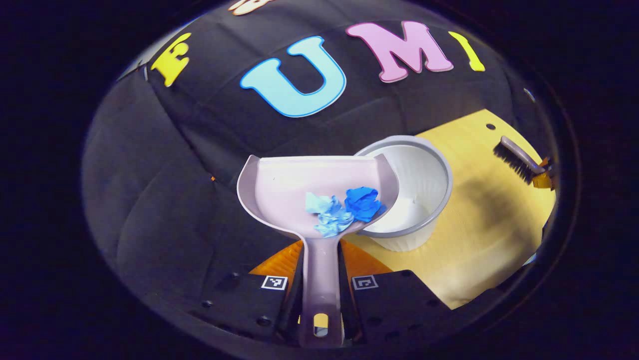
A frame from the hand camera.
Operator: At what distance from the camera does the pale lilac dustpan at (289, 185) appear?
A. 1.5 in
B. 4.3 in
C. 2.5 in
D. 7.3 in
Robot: D
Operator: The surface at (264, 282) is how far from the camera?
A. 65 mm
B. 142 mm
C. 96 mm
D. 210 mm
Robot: A
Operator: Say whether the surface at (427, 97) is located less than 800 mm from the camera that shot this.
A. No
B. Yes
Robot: B
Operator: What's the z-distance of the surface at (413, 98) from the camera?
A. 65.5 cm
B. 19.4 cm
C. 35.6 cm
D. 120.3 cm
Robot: C
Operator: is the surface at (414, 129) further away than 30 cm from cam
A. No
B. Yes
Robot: B
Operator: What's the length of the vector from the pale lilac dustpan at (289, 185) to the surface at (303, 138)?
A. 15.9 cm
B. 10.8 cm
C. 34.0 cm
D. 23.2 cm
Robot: C
